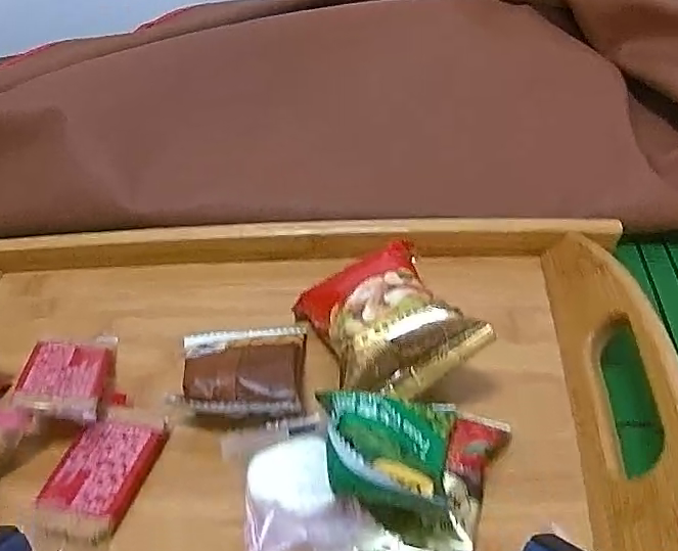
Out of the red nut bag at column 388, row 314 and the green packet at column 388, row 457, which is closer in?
The green packet.
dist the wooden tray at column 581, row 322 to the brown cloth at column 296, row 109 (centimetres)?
Approximately 21.6 cm.
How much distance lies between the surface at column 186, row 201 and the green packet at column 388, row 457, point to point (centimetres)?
Approximately 23.3 cm.
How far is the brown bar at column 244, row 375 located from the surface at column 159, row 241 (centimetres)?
Approximately 12.7 cm.
